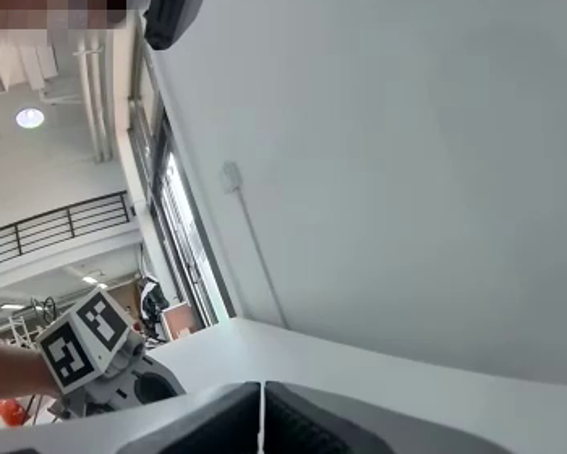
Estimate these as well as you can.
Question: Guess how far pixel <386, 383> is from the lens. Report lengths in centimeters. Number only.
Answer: 24

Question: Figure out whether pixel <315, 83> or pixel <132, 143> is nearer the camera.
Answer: pixel <315, 83>

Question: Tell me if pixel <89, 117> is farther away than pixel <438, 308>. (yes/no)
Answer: Yes.

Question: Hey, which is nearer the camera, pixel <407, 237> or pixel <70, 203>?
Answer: pixel <407, 237>

